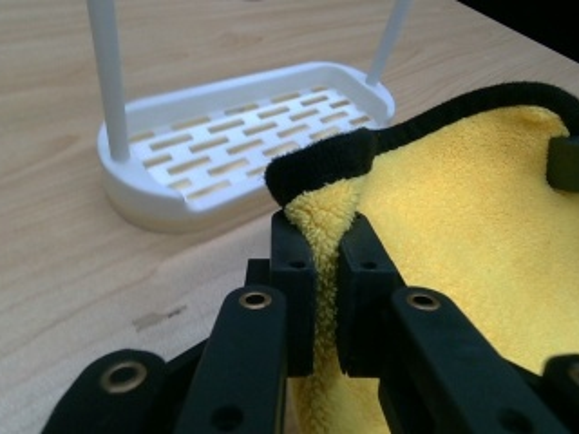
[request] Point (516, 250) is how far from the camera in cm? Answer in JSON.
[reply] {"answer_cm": 15.3}
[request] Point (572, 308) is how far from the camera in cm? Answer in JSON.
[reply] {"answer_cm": 15.5}
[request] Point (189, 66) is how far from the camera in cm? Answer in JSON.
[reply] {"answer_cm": 26.4}
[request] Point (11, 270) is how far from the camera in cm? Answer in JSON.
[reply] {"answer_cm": 14.5}
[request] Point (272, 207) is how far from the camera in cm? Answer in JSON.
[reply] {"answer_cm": 19.3}
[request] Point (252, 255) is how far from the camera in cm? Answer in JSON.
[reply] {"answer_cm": 17.2}
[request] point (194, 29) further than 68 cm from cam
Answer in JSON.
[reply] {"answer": false}
